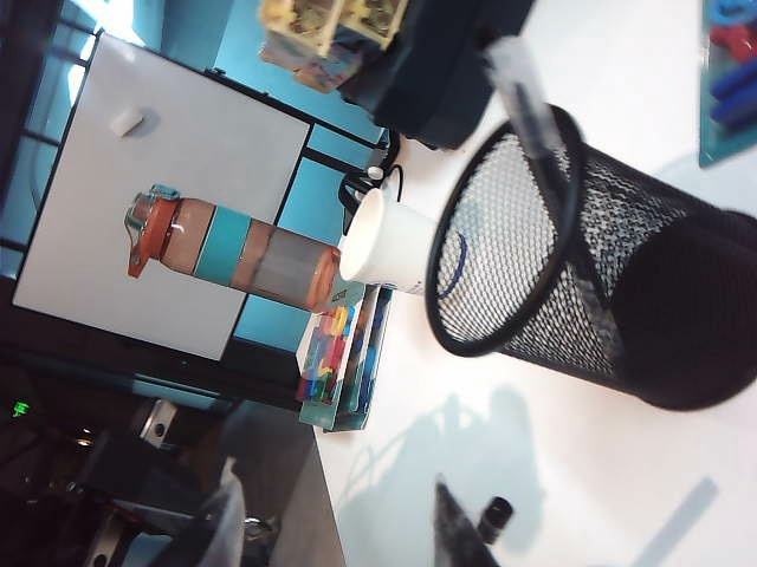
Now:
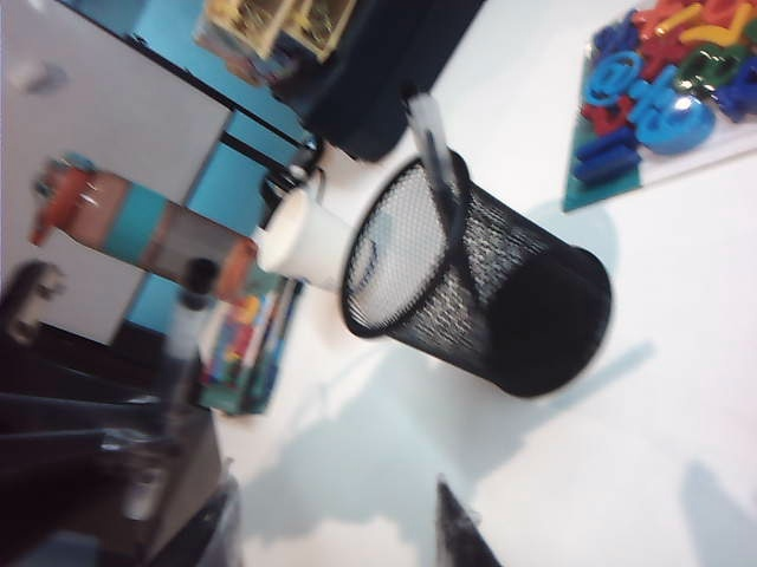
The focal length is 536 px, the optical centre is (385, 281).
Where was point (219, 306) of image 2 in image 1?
[311, 319]
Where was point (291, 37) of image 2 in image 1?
[350, 29]
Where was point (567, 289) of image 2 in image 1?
[727, 268]
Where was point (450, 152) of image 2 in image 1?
[550, 108]
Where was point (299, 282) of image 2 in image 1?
[384, 288]
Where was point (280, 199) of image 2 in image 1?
[359, 202]
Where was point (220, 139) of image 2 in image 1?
[302, 155]
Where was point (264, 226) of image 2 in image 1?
[346, 233]
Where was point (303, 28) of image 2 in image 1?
[362, 18]
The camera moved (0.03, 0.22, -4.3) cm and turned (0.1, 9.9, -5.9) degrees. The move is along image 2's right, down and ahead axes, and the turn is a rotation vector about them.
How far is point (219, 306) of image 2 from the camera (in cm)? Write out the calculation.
In image 1: (311, 319)
Lens distortion: small
Without the rotation = (311, 319) rotated by (-0.1, -9.9, 5.9) degrees = (210, 308)
Parallax in x = 210 − 219 = -9 px, too small to triangulate
Depth by eye ≈ 84.5 cm
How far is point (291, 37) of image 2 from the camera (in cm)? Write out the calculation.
In image 1: (350, 29)
Lens distortion: small
Without the rotation = (350, 29) rotated by (-0.1, -9.9, 5.9) degrees = (282, 17)
Parallax in y = 17 − 37 = -20 px
Pixels from centre = 17 − 281 = -264 px
Depth = (focal length × move down − pixels from centre × move ahead) / parallax = (536 × 0.22 − (-264) × (-4.3)) / (-20) = (117.92 − 1135.2) / (-20) = -1017.28 / (-20) = 50.9 cm
